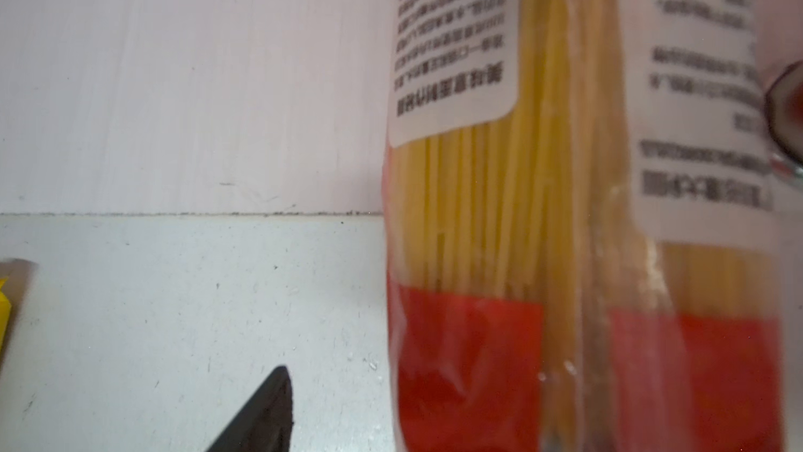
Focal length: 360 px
If I'm looking through this camera, how far away is the red-ended packet at pixel (545,194) (cm)? No need to be exact. Leave out the unit.

6

Where is the red-ended packet at pixel (545,194) vertically relative to where my hand is pointing, in the wrist camera image (cm)? No need to be exact.

6 up

